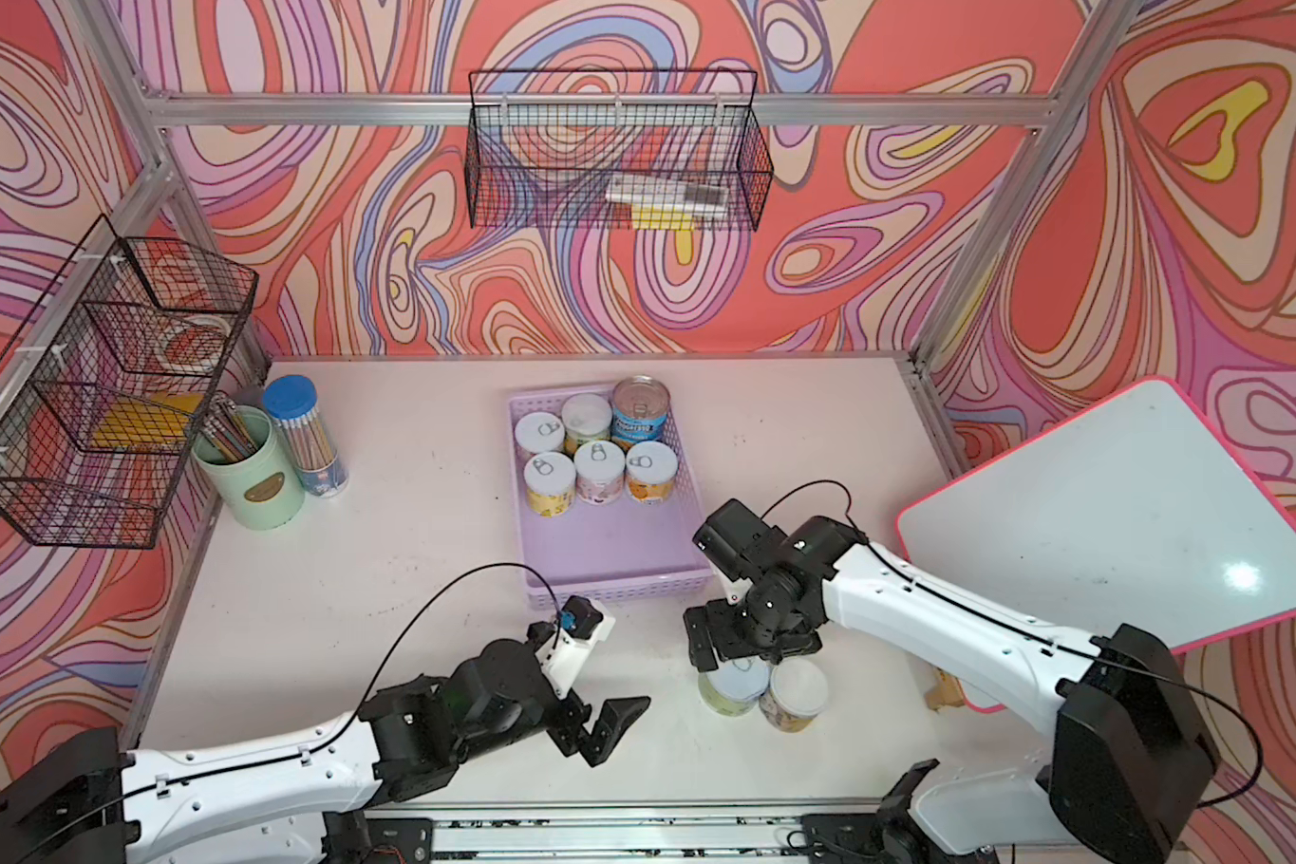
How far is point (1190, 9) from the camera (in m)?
0.74
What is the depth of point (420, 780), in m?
0.57
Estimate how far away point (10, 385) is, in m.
0.69
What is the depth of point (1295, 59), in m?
0.64
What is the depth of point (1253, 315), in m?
0.67
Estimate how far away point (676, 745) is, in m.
0.83
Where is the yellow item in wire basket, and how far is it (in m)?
(156, 421), 0.725 m
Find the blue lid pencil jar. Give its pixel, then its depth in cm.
(291, 403), 90.1 cm
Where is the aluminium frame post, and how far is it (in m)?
(1061, 129), 0.916 m
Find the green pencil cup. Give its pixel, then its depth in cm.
(238, 452), 93.7 cm
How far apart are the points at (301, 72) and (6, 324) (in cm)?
46.2
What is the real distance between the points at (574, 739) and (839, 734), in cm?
37.7
